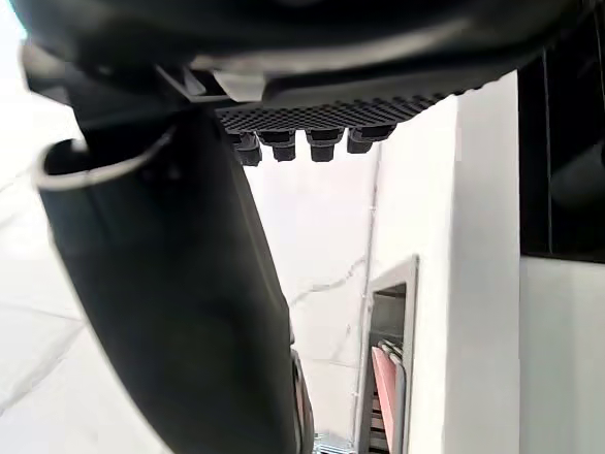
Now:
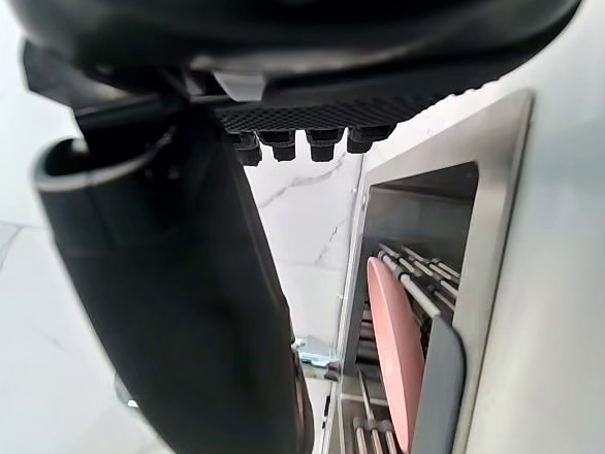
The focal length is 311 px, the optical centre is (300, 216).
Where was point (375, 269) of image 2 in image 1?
[378, 359]
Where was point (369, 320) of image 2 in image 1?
[377, 409]
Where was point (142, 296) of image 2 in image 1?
on the gripper
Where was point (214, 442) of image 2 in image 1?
on the gripper
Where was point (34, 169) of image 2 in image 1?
on the gripper
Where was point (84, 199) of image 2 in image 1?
on the gripper
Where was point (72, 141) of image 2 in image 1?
on the gripper
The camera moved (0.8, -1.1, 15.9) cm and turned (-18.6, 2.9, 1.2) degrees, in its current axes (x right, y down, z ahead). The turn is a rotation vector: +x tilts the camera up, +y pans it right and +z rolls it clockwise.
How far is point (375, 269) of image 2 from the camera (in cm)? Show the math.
In image 1: (378, 359)
Lens distortion: small
Without the rotation = (378, 359) rotated by (18.6, -2.9, -1.2) degrees = (357, 247)
Disparity in y = 247 - 269 = -22 px
Pixels from centre = 247 - 216 = 31 px
Depth = (focal length × move down - pixels from centre × move ahead) / disparity = (311 × (-1.1) - 31 × 15.9) / (-22) = (-342.1 - 492.9) / (-22) = -835 / (-22) = 38.0 cm
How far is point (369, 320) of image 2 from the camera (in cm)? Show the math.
In image 1: (377, 409)
Lens distortion: small
Without the rotation = (377, 409) rotated by (18.6, -2.9, -1.2) degrees = (354, 287)
Disparity in y = 287 - 320 = -33 px
Pixels from centre = 287 - 216 = 71 px
Depth = (focal length × move down - pixels from centre × move ahead) / disparity = (311 × (-1.1) - 71 × 15.9) / (-33) = (-342.1 - 1128.9) / (-33) = -1471 / (-33) = 44.6 cm
